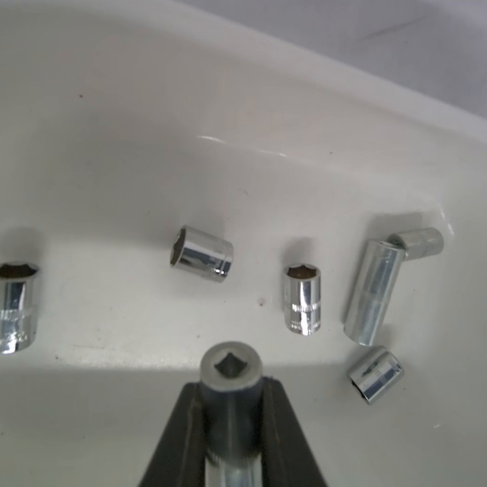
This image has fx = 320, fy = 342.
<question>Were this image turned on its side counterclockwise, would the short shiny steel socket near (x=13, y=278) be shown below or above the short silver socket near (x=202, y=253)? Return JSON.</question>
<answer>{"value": "below"}</answer>
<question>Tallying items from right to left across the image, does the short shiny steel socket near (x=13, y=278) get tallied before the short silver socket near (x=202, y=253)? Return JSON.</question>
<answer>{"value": "no"}</answer>
